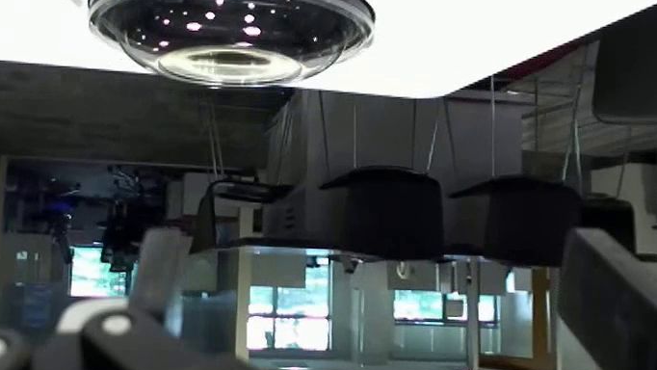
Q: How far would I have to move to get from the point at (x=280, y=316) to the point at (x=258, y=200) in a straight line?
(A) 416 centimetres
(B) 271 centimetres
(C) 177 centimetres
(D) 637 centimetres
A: (B)
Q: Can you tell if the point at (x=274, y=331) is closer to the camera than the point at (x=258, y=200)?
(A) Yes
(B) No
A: (B)
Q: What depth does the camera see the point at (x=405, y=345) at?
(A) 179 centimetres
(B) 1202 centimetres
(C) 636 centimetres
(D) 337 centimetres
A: (C)
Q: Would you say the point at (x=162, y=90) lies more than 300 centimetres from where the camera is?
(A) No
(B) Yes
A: (B)
